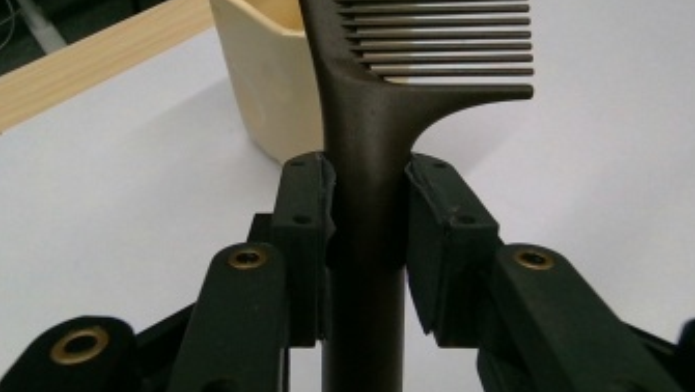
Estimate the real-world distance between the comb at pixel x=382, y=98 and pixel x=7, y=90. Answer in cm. approx. 39.7 centimetres
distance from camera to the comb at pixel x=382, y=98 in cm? approx. 9.8 centimetres
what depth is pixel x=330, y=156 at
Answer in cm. approx. 10.3 centimetres
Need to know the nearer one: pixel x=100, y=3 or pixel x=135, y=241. pixel x=135, y=241
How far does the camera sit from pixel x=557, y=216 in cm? approx. 26.0 centimetres
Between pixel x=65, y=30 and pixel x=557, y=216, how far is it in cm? approx. 170.3 centimetres
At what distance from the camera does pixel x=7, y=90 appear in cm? approx. 36.1 centimetres
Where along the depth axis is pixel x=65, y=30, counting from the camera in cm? approx. 146.2 centimetres
